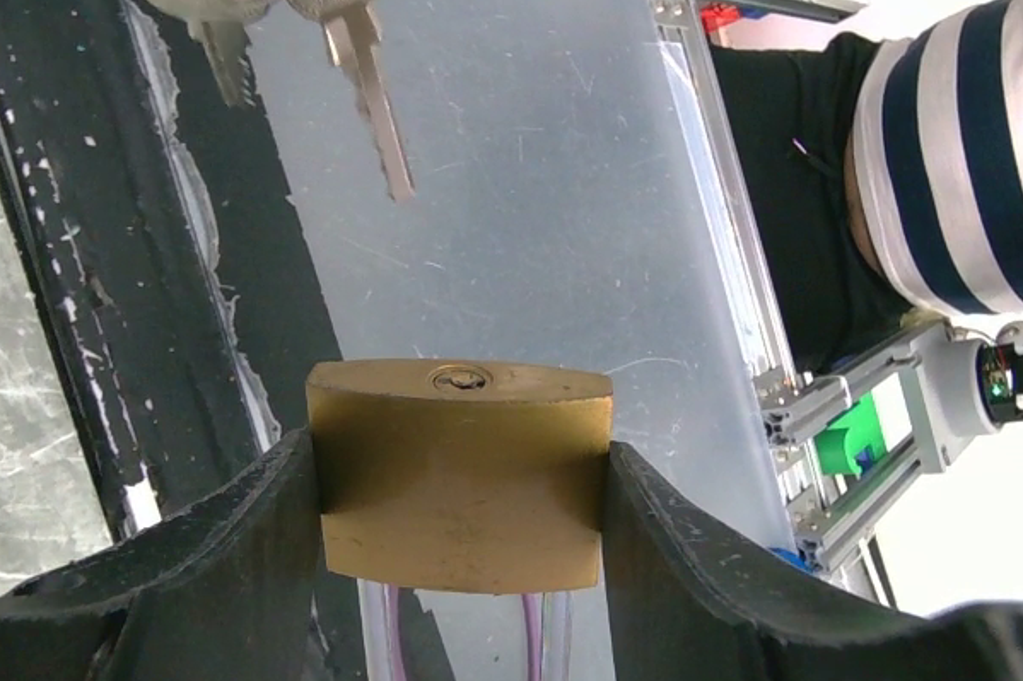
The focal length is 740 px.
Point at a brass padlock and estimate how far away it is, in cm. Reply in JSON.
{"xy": [460, 444], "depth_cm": 13.2}
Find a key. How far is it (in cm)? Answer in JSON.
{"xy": [330, 0], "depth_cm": 10.6}
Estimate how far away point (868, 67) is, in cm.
89.4
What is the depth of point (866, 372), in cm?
76.1
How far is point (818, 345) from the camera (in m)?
0.930
